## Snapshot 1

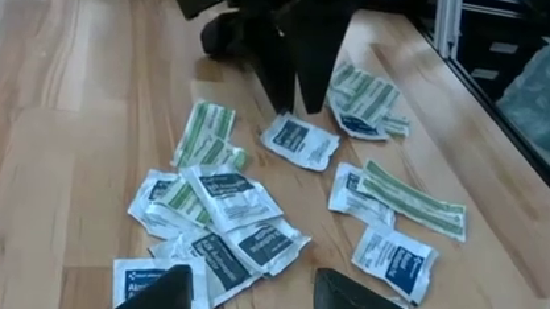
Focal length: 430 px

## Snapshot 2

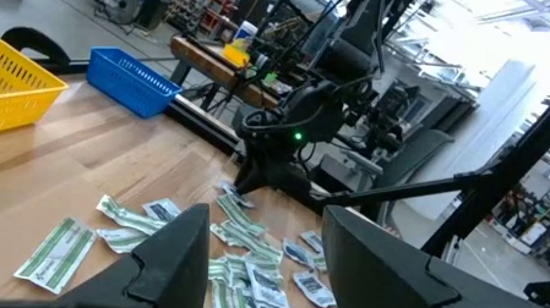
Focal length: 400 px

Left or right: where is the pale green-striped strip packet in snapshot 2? left
